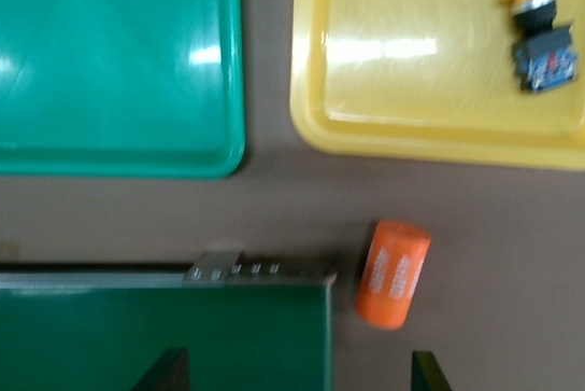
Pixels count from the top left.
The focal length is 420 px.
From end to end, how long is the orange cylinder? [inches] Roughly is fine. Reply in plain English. 4 inches, roughly.
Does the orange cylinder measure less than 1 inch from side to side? No
